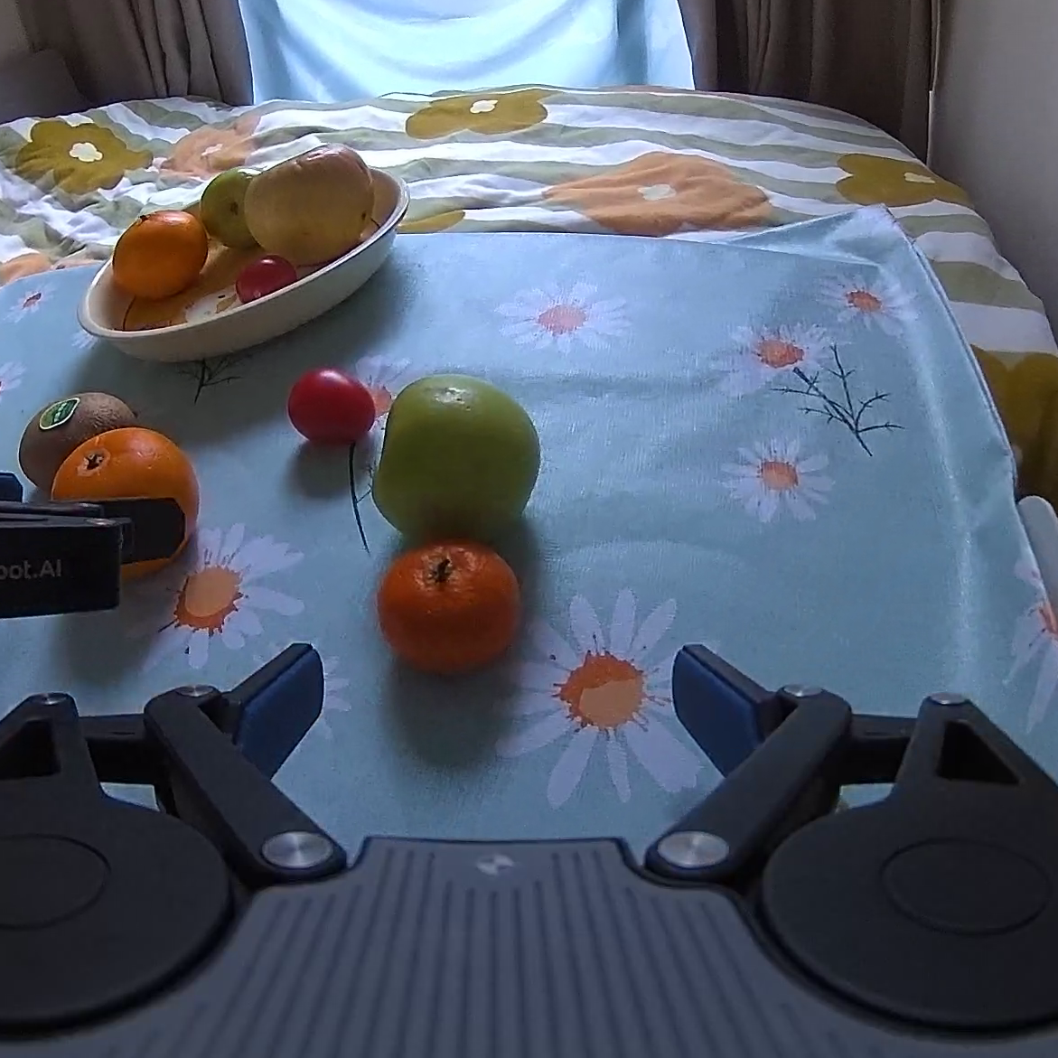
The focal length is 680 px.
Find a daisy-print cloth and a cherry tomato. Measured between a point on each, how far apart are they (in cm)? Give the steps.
Daisy-print cloth: pixel (777, 475), depth ≈ 22.3 cm
Cherry tomato: pixel (330, 406), depth ≈ 24.9 cm
Difference across the image ≈ 16.4 cm
Depth difference = 24.9 - 22.3 = 2.6 cm
Distance = √(difference across the image² + depth difference²) = √(16.4² + 2.6²) = 16.6 cm
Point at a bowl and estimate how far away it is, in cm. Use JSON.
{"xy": [220, 321], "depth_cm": 27.8}
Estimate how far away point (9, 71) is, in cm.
113.7
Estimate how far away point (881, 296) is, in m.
0.29
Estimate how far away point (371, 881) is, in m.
0.05
